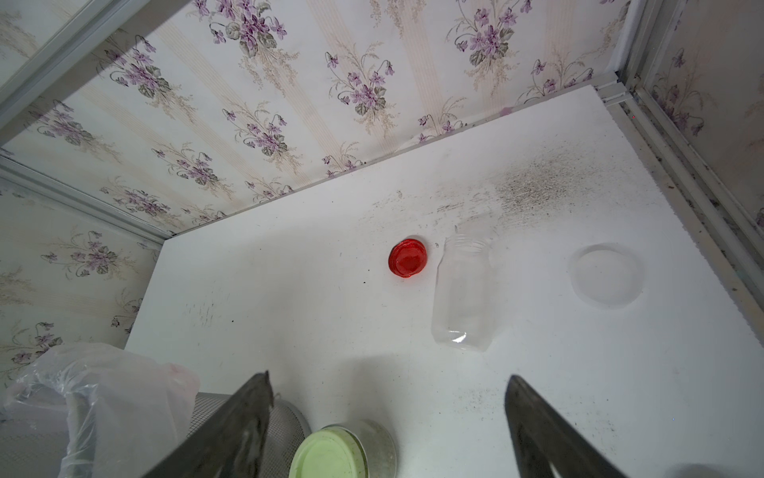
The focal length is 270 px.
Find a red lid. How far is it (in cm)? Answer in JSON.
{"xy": [407, 261], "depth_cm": 44.3}
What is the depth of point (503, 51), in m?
0.45
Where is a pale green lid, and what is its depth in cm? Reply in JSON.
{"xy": [330, 453], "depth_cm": 27.0}
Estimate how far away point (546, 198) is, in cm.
39.8
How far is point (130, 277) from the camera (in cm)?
75.4
